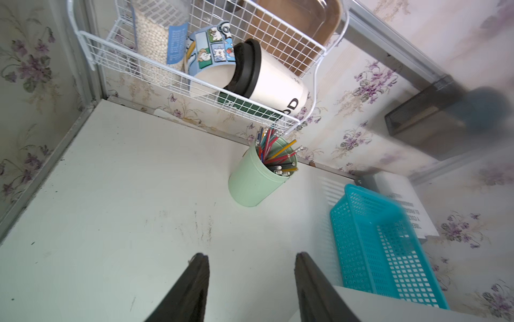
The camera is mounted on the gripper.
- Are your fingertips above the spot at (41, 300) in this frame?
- yes
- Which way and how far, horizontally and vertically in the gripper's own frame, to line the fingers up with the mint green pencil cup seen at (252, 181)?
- 0.002 m left, then 0.122 m down
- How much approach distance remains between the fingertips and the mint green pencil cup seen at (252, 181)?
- 0.254 m
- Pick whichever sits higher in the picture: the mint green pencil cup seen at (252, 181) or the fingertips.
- the mint green pencil cup seen at (252, 181)
